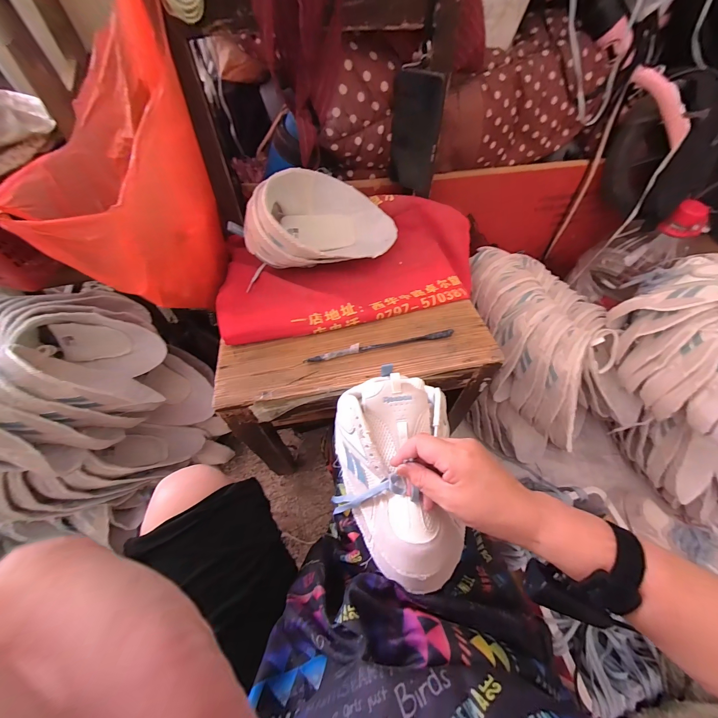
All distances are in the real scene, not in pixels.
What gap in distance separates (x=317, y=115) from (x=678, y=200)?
2.728ft

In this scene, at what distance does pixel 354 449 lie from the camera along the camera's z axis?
0.38 metres

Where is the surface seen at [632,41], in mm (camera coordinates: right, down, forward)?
(486, -565, 554)

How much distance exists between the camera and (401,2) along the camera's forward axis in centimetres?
39.5

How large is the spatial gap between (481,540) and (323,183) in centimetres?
57.7

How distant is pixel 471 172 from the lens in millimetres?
638

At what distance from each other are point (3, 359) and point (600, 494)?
3.647ft

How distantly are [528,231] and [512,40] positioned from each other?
0.38 m

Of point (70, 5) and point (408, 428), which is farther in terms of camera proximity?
point (70, 5)

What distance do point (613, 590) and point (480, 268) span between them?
23.79 inches

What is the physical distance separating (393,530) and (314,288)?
1.249ft

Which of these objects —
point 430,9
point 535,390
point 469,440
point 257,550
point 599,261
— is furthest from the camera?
point 599,261

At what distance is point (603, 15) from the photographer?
54.7cm

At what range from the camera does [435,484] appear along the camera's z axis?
297 mm

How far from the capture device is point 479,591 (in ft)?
1.11

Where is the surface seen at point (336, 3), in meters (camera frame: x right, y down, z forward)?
(-0.028, -0.439, 0.384)

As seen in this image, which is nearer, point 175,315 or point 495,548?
point 495,548

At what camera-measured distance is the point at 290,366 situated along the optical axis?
45.7 centimetres

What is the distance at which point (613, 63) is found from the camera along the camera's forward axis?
574 millimetres

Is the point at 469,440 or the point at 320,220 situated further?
the point at 320,220

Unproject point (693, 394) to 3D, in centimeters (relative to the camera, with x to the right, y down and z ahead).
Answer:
(59.9, 6.3, 55.7)

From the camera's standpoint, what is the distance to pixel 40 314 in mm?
576

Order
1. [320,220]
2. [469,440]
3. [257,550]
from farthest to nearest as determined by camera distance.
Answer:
[320,220], [257,550], [469,440]
